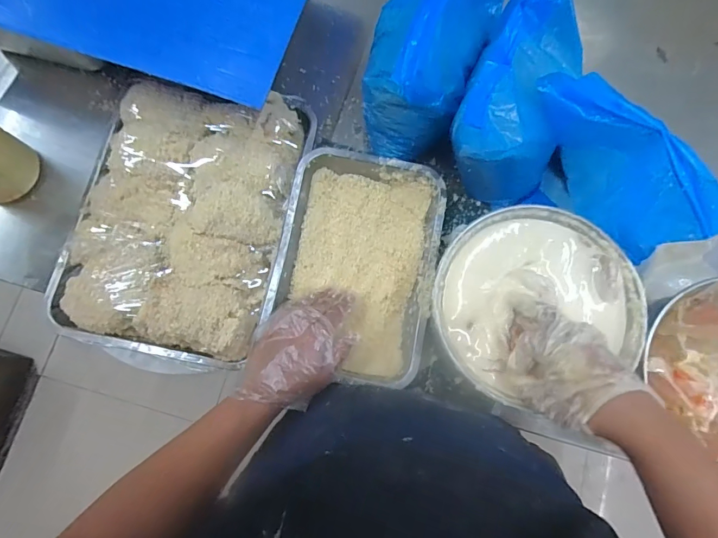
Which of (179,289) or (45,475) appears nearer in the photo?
(179,289)

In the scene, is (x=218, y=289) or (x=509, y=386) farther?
(x=218, y=289)

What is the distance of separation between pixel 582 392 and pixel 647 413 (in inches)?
1.91

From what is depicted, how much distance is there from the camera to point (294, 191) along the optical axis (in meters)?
0.569

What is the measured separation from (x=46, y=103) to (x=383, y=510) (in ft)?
2.444

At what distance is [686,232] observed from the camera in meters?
0.407

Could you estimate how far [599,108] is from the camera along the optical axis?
17.49 inches

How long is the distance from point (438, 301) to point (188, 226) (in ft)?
1.028

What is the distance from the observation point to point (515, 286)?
49.2 cm

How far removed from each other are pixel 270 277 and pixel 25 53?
52.2 centimetres

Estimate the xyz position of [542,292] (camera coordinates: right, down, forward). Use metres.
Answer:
(0.209, 0.027, 0.478)

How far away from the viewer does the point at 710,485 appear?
314 mm

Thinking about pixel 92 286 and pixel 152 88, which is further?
pixel 152 88

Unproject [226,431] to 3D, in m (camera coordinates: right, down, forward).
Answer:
(-0.138, 0.169, 0.435)

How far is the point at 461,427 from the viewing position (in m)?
0.335

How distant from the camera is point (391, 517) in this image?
277mm

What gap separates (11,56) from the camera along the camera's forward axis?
0.639 metres

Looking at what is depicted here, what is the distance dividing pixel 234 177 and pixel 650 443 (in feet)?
1.692

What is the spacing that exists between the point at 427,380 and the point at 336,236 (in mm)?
236

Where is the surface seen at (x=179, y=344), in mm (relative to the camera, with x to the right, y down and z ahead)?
(-218, 92, 508)

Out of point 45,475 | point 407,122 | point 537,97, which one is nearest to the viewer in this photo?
point 537,97

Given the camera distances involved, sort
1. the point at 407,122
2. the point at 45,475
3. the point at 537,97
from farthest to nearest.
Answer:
the point at 45,475 → the point at 407,122 → the point at 537,97

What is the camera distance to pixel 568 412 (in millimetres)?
379
